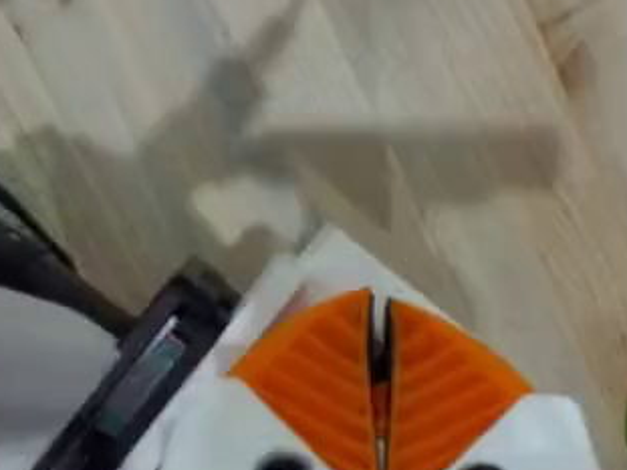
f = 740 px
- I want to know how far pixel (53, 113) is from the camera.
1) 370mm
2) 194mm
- 1)
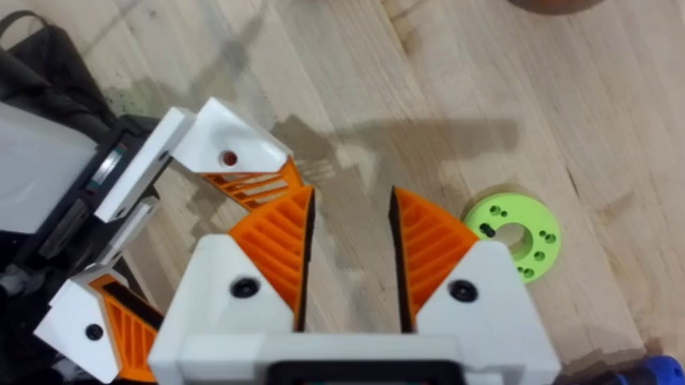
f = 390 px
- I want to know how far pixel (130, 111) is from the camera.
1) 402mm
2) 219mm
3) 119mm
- 1)
